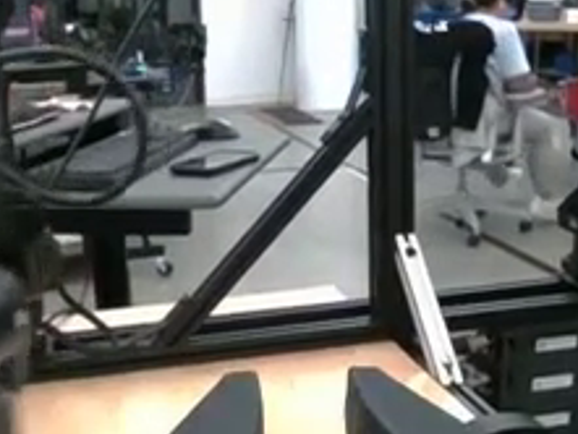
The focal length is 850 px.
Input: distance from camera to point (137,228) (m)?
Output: 1.196
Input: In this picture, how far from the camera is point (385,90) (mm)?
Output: 779
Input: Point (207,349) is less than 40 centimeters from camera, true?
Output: No.
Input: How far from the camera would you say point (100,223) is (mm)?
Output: 1196
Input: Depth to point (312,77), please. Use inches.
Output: 220.8
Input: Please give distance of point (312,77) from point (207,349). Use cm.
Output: 493.7
